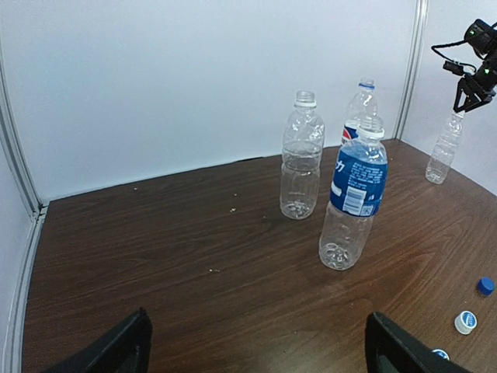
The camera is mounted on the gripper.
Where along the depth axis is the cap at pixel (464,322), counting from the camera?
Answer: 23.8cm
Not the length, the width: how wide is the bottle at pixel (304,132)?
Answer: 5.9cm
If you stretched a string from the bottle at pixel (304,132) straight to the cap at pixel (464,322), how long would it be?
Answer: 35.0cm
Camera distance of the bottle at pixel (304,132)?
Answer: 36.0cm
